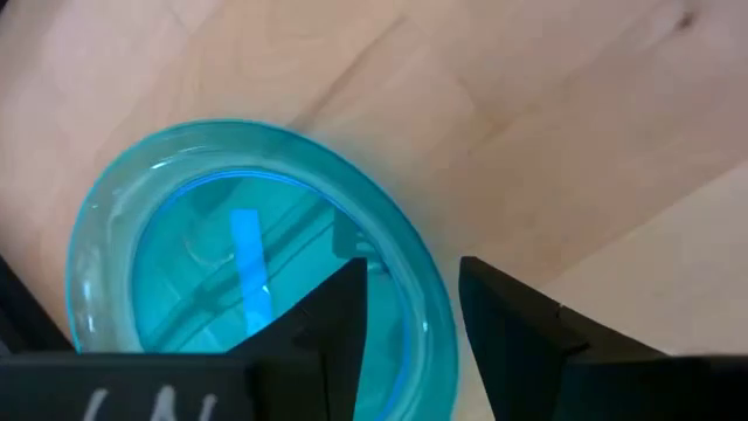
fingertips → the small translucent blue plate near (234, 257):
7 cm
